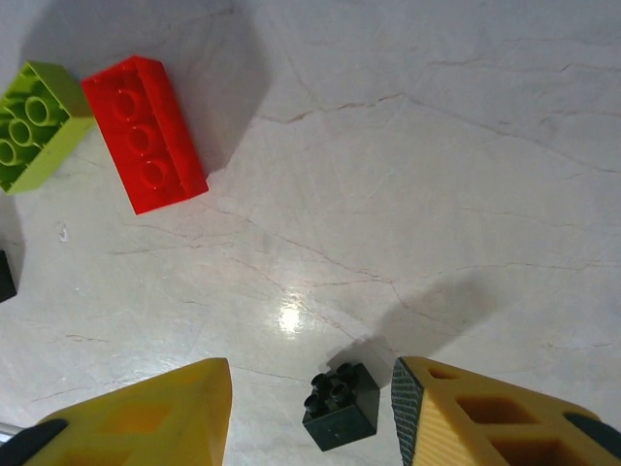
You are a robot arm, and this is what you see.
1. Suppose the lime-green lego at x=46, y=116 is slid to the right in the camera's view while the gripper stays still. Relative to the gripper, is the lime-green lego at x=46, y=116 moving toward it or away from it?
toward it
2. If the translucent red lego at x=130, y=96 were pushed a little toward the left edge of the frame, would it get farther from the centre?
yes
